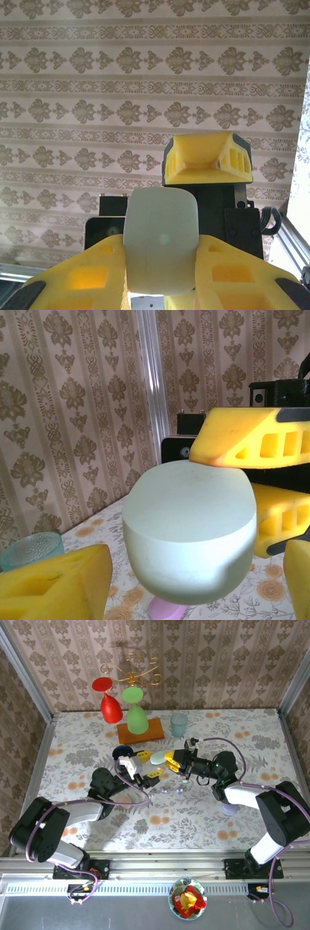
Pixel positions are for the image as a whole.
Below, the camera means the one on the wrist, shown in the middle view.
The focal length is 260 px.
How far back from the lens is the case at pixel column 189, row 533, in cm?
6.1 centimeters.
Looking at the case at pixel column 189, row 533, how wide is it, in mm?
35 millimeters.
